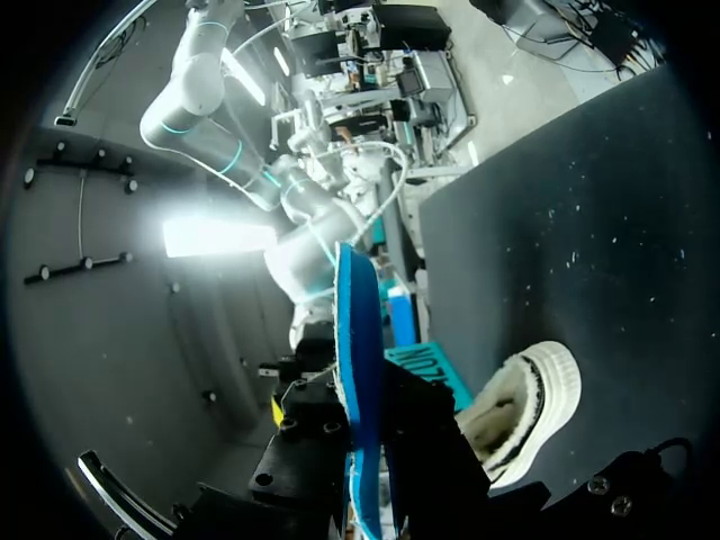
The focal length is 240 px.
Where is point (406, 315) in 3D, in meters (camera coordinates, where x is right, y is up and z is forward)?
(0.253, -0.245, 1.482)

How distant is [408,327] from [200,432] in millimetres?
2845

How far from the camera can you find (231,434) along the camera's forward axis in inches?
96.06

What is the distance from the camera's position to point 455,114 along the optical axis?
4.661ft

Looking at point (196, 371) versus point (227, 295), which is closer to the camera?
point (196, 371)

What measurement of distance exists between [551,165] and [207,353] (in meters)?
3.413

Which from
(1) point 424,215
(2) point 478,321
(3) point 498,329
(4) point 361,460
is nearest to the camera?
(4) point 361,460

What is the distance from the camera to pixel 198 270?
2.545m

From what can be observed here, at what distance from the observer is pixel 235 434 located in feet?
8.283

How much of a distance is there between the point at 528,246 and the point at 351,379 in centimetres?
20.3

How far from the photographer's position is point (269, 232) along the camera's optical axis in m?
3.150

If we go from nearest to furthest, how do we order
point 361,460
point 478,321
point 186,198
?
point 361,460 < point 478,321 < point 186,198

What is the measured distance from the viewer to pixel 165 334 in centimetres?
186.8

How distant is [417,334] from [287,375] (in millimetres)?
1327

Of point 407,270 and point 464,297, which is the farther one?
point 407,270

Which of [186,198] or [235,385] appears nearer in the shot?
[186,198]

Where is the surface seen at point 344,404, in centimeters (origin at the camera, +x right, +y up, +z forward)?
(-0.8, -4.5, 7.5)

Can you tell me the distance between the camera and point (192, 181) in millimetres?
2215

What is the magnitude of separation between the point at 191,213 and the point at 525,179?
3.163 meters

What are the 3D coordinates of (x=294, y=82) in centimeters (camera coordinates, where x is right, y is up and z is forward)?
(-175.9, 470.7, 414.4)

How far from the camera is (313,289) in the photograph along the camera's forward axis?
1.206ft

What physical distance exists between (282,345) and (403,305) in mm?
3785

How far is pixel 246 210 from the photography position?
3.557m
